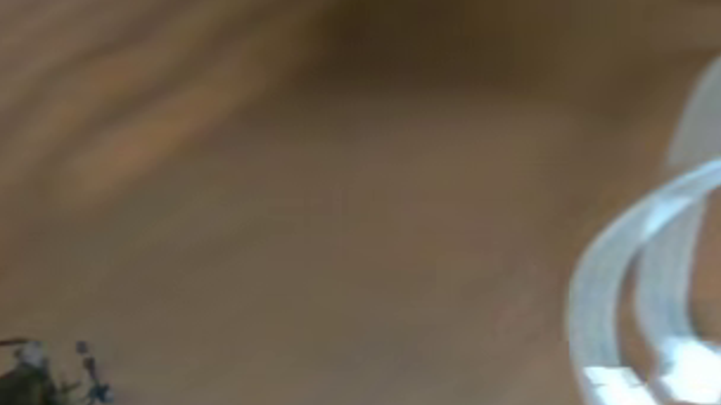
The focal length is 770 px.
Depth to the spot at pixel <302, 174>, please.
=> 244 millimetres
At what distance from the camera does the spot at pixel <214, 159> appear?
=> 246 millimetres
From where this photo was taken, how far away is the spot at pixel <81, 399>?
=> 239 millimetres
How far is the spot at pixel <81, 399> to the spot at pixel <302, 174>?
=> 94 millimetres
